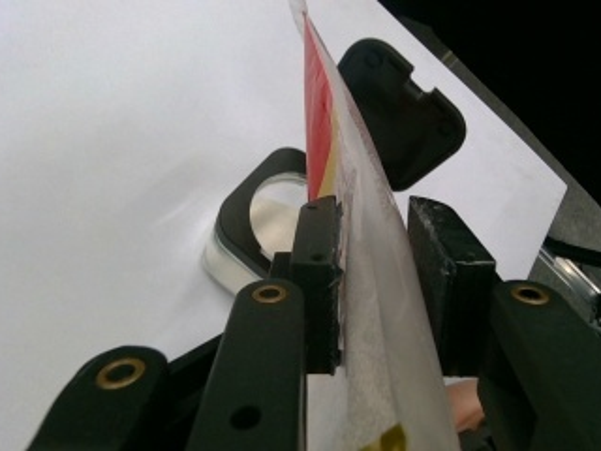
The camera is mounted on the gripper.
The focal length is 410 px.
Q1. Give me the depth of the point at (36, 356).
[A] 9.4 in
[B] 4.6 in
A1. [A]

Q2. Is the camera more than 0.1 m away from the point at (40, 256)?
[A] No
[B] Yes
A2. [B]

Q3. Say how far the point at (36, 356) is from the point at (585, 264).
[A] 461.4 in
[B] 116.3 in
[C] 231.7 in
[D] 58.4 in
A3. [D]

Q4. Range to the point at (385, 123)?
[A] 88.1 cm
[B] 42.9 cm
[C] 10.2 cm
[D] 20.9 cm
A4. [D]

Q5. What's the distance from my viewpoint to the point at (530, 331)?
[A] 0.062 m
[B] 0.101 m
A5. [A]

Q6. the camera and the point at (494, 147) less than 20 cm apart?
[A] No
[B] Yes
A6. [A]

